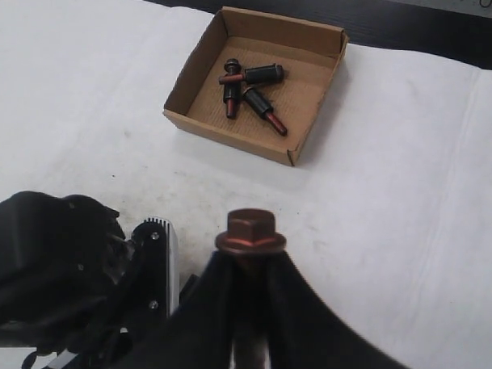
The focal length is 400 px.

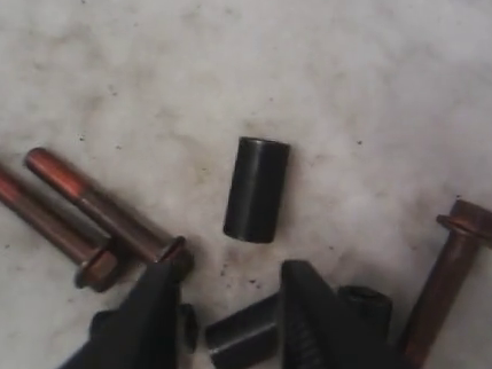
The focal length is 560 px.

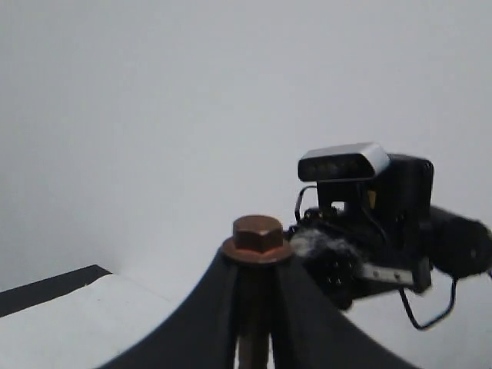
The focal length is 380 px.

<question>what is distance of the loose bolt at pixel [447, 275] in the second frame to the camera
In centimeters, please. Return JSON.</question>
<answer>{"answer_cm": 17.9}</answer>
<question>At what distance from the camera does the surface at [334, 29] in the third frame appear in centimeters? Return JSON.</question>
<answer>{"answer_cm": 60.5}</answer>
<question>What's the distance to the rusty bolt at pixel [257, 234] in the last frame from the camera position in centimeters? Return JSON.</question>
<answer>{"answer_cm": 10.5}</answer>
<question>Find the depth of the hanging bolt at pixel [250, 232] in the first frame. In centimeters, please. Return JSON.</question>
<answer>{"answer_cm": 10.9}</answer>
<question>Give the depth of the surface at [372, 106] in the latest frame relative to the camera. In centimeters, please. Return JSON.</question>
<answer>{"answer_cm": 59.8}</answer>
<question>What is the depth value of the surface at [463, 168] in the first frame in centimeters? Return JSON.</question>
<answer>{"answer_cm": 37.7}</answer>
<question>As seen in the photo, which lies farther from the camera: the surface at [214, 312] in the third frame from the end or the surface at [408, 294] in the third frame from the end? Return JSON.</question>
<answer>{"answer": "surface at [408, 294] in the third frame from the end"}</answer>
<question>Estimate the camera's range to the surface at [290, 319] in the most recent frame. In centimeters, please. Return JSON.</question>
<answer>{"answer_cm": 7.8}</answer>
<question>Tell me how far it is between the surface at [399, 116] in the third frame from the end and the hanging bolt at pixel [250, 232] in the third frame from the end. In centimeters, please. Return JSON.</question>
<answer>{"answer_cm": 35.1}</answer>
